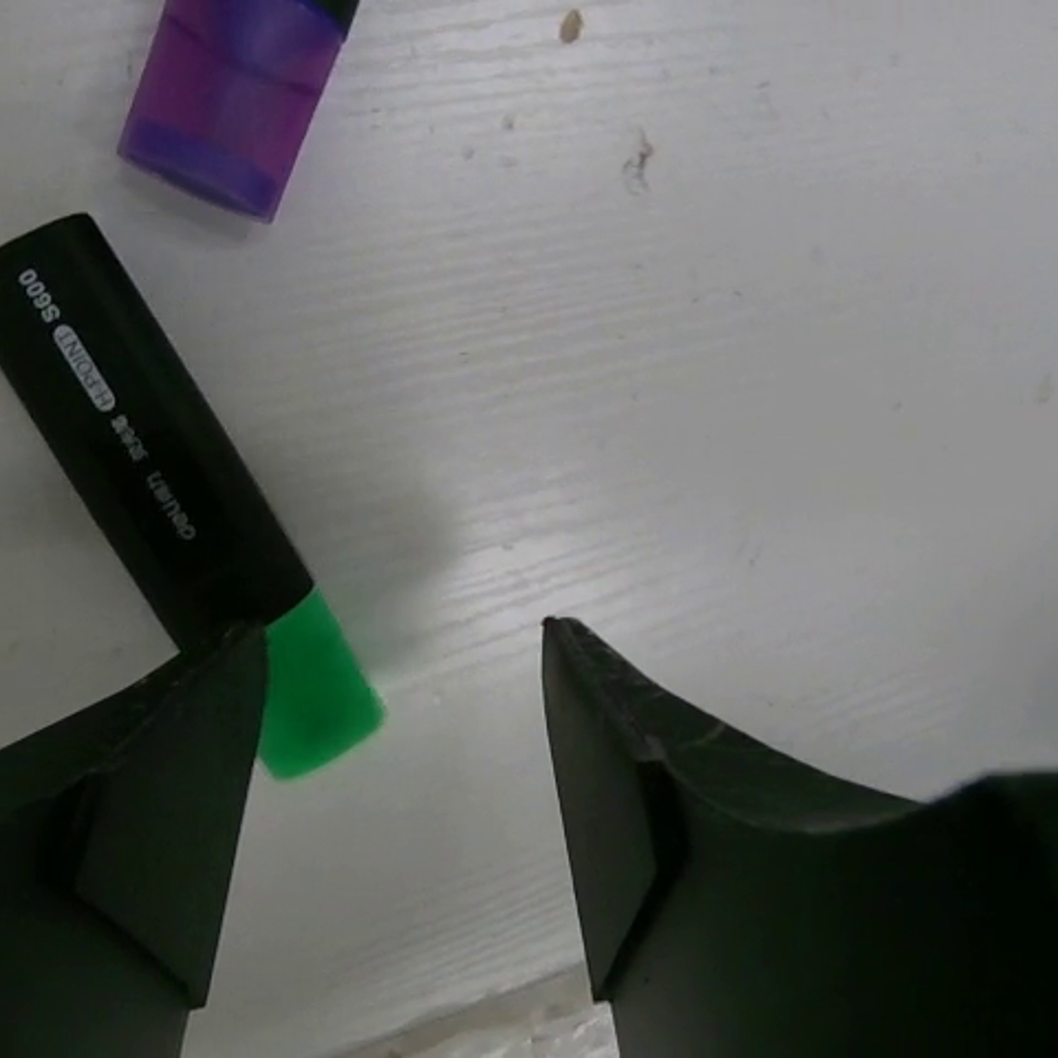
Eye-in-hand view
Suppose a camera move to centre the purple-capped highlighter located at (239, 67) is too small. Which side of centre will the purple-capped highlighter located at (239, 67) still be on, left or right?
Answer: Left.
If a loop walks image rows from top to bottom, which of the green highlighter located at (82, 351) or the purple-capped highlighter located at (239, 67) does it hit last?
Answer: The green highlighter.
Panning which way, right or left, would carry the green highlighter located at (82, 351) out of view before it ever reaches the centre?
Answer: Right.
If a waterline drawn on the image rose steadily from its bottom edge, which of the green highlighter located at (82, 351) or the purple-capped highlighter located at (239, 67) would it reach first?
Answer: The green highlighter.
